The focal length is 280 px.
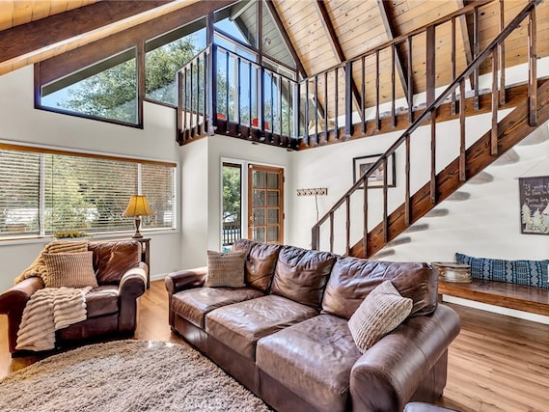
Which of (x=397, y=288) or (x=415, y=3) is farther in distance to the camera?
(x=415, y=3)

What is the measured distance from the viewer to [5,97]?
340 centimetres

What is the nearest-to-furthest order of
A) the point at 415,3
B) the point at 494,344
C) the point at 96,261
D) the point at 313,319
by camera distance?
1. the point at 313,319
2. the point at 494,344
3. the point at 96,261
4. the point at 415,3

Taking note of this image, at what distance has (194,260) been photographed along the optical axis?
4554mm

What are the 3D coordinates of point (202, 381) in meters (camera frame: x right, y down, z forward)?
(-0.52, 1.26, 2.01)

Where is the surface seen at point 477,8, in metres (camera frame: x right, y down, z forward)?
(2.08, -2.03, 2.91)

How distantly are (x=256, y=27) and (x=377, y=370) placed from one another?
5.92m

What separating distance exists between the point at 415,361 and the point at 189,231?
12.9 feet

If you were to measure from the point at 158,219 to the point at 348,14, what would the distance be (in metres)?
4.68

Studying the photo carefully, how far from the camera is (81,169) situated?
4.00 meters

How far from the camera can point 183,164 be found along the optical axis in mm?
4871

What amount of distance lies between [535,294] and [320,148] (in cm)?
343

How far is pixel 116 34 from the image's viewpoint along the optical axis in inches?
168

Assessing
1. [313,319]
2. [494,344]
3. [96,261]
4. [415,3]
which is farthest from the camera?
[415,3]

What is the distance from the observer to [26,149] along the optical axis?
354 cm

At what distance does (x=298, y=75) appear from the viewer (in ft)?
19.2

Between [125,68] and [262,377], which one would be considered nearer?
[262,377]

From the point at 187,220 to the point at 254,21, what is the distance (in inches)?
157

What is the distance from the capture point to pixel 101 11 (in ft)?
7.98

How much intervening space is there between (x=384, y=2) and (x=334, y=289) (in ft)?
14.3

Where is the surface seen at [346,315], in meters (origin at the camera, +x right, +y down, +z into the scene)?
(0.53, 0.80, 2.06)

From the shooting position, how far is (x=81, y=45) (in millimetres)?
3947
